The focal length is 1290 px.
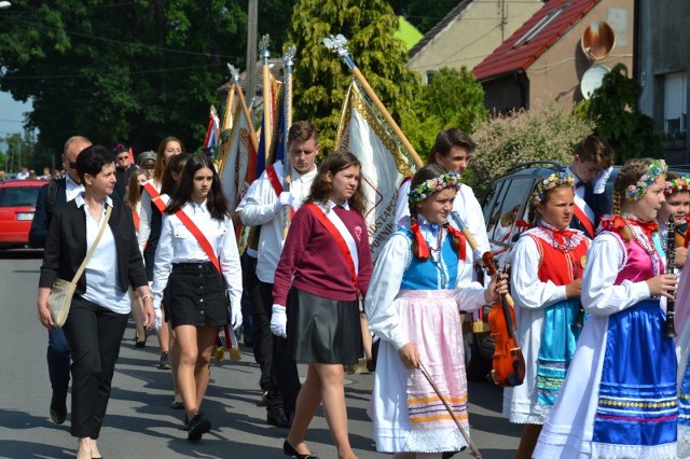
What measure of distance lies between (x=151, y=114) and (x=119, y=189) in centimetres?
4289

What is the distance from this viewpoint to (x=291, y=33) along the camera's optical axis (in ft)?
92.7

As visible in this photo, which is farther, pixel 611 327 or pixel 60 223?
pixel 60 223

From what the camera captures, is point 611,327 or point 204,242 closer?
point 611,327

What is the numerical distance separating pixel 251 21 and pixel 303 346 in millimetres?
20558

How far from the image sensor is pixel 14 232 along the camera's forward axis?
2883 centimetres

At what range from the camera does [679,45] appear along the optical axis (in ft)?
71.2

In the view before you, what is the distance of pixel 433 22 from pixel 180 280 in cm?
5464

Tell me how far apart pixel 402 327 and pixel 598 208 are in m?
2.72

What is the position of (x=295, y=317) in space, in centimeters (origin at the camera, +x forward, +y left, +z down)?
(736, 28, 50)

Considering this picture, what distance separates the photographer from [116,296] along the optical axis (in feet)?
25.2

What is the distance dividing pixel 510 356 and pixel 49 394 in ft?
17.3

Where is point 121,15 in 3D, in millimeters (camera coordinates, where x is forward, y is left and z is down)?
(56062, 9697, -9277)

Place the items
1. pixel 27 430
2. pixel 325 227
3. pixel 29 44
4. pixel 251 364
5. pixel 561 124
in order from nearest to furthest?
pixel 325 227 → pixel 27 430 → pixel 251 364 → pixel 561 124 → pixel 29 44

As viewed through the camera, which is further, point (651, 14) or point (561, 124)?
point (651, 14)

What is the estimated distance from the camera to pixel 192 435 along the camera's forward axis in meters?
8.33

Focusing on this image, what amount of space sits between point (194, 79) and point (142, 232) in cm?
4462

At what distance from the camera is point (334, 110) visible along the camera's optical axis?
88.6 ft

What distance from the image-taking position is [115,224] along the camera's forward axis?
307 inches

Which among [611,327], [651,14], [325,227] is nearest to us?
[611,327]

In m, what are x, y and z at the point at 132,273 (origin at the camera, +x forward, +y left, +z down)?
(7.87, 1.30, 0.27)

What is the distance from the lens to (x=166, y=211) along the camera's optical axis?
8484 millimetres

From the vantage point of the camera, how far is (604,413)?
591cm
